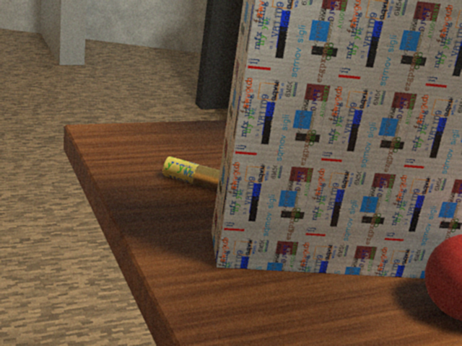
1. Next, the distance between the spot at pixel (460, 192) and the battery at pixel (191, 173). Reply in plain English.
Somewhere around 23.0 cm.
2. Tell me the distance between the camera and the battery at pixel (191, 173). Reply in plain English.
The camera is 60.1 cm from the battery at pixel (191, 173).
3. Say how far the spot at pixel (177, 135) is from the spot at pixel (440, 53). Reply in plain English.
About 33.3 cm.
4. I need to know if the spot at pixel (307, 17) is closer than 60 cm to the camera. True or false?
True
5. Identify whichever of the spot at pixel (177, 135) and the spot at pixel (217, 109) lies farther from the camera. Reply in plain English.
I'd go with the spot at pixel (217, 109).
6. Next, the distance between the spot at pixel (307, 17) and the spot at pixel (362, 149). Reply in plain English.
The distance is about 10.1 cm.
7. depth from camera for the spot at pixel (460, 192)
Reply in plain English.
Estimated at 48.6 cm.
